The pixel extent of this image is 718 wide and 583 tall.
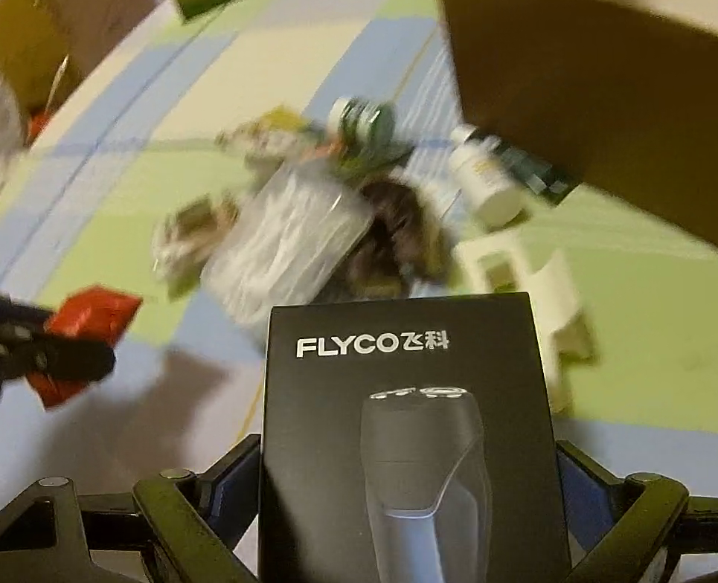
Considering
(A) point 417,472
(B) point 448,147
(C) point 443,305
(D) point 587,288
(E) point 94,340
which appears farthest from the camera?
(B) point 448,147

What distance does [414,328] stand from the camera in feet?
0.45

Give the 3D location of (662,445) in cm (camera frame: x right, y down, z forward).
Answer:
(12.3, 6.2, 19.7)

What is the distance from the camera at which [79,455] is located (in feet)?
0.89

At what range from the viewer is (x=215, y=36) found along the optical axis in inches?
21.19

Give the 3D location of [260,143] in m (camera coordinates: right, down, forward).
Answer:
(-0.063, -0.093, 0.338)

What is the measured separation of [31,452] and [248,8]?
50.3cm

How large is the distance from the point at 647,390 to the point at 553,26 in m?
0.17

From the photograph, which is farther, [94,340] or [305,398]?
[94,340]

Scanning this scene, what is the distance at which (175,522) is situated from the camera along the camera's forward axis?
7.8 centimetres

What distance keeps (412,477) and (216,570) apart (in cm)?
5.9

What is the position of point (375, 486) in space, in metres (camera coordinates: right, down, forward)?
(0.003, 0.042, 0.116)

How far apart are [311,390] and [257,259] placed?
15.2cm

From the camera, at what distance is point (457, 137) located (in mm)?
328

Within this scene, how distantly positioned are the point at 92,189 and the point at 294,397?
0.38m

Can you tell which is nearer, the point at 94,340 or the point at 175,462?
the point at 94,340

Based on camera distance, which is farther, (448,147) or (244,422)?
(448,147)

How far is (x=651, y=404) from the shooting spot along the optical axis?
0.686 feet

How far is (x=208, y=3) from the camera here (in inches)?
22.77

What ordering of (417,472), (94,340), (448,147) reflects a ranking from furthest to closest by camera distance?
(448,147)
(94,340)
(417,472)

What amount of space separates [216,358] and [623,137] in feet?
0.77

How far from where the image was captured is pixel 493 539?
106mm

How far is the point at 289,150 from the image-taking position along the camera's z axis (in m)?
0.33
